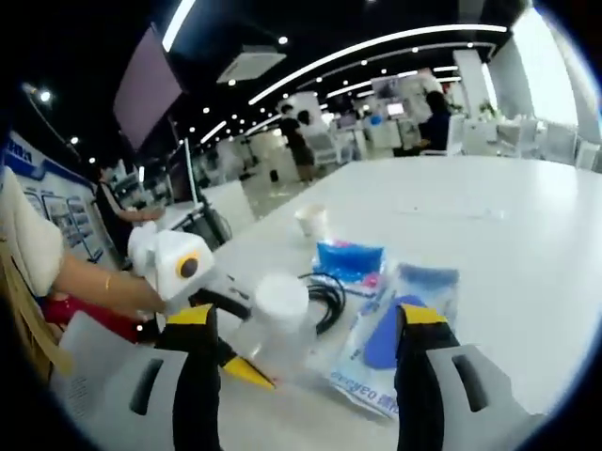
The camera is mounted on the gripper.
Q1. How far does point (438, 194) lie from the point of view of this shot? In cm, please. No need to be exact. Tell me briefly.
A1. Estimated at 46 cm.

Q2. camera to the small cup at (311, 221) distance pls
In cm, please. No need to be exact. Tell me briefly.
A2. It's roughly 40 cm from the lens.

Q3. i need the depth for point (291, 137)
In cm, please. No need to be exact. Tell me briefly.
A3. The camera is 334 cm from point (291, 137).

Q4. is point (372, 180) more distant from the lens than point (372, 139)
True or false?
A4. false

